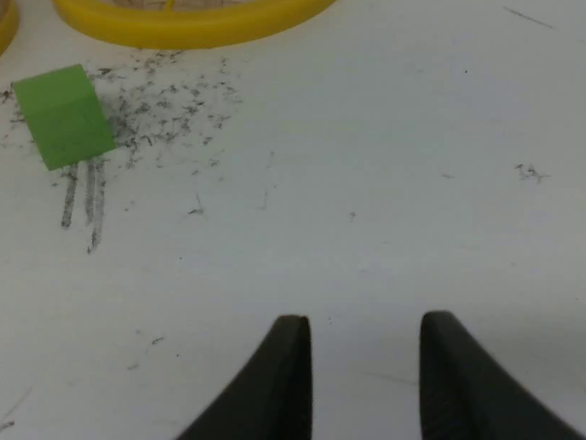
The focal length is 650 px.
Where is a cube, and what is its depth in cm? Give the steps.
Pixel: (62, 115)
Endpoints: (46, 73), (82, 159)
Apparent size = sqrt((82 - 46)^2 + (159 - 73)^2) = 93 px
Physical size: about 4.0 cm
Depth = focal length * physical size / apparent size = 650 * 4.0 / 93 = 28.0 cm
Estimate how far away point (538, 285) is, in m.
0.235
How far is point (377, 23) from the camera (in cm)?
36.9
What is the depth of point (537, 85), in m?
0.322
